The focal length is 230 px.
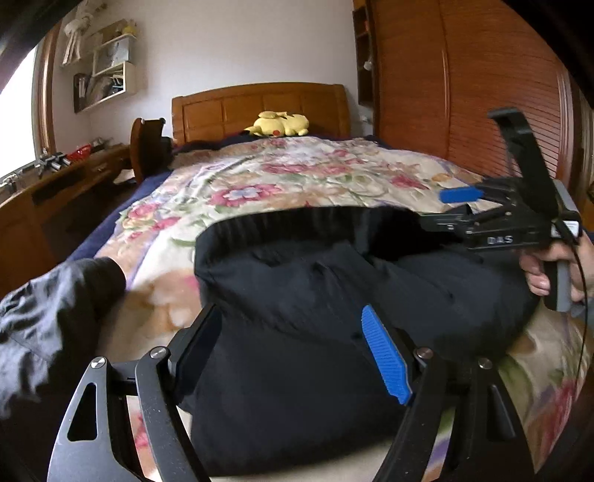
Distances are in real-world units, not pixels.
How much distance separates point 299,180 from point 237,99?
49.61 inches

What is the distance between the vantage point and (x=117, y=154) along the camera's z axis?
1.231 meters

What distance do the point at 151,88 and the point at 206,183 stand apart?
144.6cm

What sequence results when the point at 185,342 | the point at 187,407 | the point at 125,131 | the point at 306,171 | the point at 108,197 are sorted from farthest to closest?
the point at 125,131, the point at 108,197, the point at 306,171, the point at 187,407, the point at 185,342

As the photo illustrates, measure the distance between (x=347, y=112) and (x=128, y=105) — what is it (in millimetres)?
1882

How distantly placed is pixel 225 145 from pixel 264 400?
1.496 meters

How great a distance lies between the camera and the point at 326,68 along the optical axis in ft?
4.908

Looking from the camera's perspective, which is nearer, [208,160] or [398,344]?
[398,344]

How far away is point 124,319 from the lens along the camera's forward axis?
0.240 m

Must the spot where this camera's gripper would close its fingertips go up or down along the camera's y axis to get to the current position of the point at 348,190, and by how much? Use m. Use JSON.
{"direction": "up", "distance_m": 0.204}

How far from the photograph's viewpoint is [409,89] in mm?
1032

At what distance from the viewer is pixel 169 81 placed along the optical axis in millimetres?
1267

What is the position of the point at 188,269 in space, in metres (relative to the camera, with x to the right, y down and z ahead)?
(-0.162, 0.031, 0.334)

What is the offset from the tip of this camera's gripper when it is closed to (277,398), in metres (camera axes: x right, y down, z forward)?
(-0.011, 0.081, 0.021)

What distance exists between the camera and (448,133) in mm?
873

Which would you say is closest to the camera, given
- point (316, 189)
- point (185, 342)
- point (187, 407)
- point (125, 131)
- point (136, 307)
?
point (185, 342)

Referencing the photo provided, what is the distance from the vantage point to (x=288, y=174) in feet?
2.627

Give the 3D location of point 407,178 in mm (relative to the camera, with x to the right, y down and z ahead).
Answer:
(409, -252, 707)

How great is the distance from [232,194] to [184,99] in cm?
140.7

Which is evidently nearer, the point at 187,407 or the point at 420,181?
the point at 187,407

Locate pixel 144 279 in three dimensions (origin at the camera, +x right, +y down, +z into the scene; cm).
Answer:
(-23.8, 4.8, 31.5)

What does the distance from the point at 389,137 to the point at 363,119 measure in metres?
0.566

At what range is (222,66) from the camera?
4.346ft

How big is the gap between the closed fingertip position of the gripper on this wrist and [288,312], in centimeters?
10.1

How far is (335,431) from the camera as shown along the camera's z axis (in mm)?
123

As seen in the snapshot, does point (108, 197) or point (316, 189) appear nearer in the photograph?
point (316, 189)

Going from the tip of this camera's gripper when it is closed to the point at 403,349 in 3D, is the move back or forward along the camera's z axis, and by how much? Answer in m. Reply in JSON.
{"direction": "back", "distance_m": 0.057}
